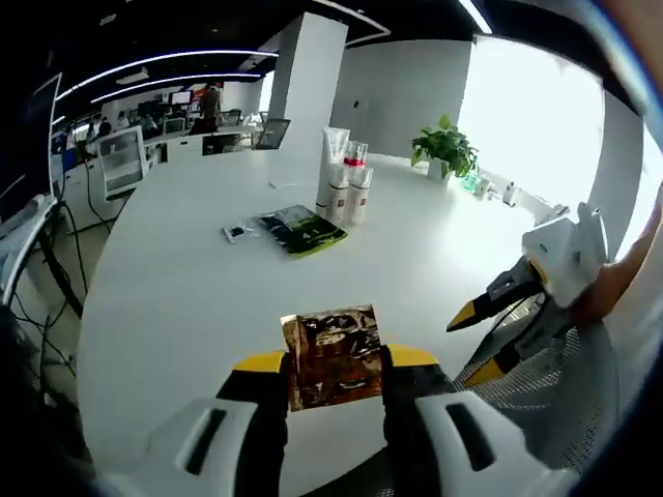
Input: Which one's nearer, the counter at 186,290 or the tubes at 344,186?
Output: The counter
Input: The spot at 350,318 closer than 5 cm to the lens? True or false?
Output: False
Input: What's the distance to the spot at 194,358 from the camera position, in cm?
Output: About 16.3 cm
